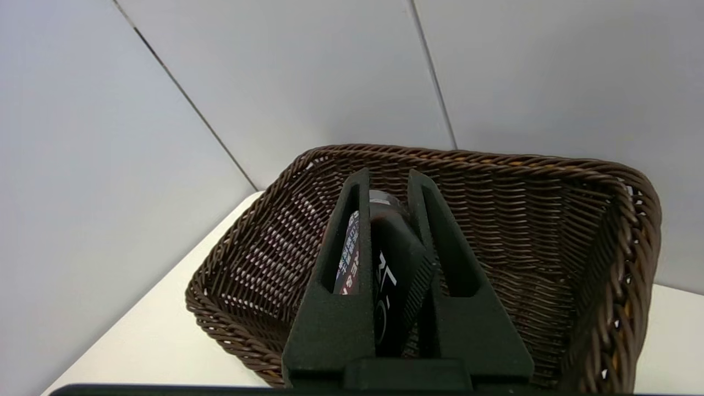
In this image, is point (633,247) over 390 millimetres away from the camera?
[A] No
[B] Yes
[A]
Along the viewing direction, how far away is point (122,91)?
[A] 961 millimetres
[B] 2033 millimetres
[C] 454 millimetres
[C]
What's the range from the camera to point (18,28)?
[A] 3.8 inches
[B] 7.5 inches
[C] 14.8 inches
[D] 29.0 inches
[C]
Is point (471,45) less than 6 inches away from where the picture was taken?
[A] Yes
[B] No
[B]
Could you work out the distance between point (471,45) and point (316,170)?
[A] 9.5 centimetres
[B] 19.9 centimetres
[B]
